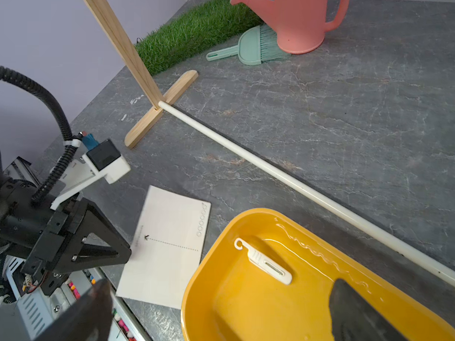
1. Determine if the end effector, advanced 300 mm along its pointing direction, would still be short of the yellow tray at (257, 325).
No
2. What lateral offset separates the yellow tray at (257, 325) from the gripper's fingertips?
45 mm to the right
